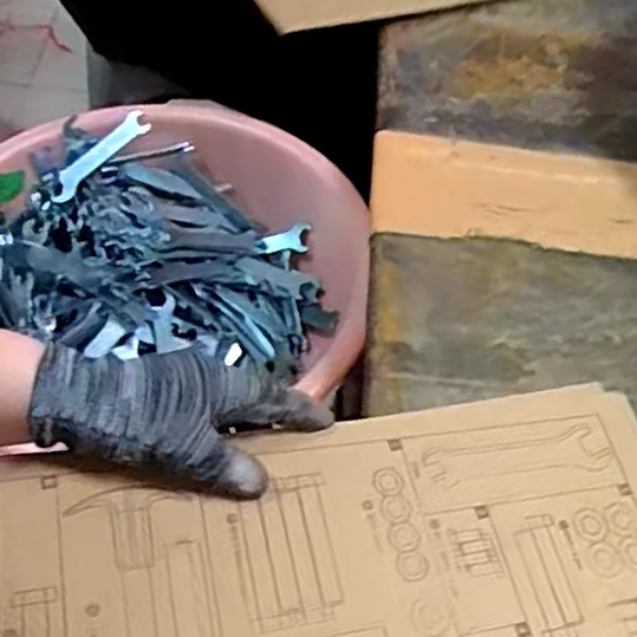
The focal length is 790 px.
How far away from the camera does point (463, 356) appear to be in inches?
20.13

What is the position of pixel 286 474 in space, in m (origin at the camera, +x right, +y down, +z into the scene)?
(-0.017, 0.084, 0.417)

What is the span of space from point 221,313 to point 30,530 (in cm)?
38.0

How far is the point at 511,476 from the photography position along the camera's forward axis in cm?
44.5

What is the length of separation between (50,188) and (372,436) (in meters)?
0.423

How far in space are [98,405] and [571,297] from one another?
338 millimetres

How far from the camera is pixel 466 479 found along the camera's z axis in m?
0.438

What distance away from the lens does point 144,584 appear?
1.205 feet

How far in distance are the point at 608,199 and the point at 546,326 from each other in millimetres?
143

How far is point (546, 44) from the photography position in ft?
2.445

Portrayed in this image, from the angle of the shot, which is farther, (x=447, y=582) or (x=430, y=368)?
(x=430, y=368)

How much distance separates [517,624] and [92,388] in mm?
242

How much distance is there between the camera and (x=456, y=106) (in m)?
0.669

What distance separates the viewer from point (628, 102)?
696 millimetres

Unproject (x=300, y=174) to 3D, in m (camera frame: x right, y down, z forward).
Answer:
(-0.016, -0.132, 0.756)

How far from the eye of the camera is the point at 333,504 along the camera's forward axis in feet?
1.356

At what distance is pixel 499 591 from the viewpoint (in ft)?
1.311

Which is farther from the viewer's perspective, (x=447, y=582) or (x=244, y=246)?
(x=244, y=246)

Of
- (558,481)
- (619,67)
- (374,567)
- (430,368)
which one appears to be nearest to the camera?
(374,567)

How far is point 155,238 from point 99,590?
413mm

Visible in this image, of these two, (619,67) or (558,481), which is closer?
(558,481)

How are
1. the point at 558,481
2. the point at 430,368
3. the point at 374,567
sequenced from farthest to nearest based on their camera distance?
the point at 430,368, the point at 558,481, the point at 374,567

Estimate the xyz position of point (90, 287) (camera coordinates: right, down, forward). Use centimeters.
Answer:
(-18.6, -2.3, 65.9)
